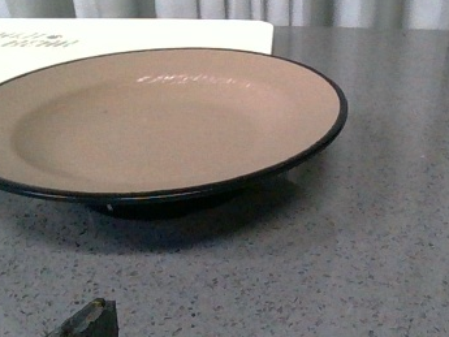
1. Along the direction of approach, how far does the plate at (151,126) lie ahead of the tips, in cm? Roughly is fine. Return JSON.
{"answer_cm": 25}
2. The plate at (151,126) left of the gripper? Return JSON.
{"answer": true}
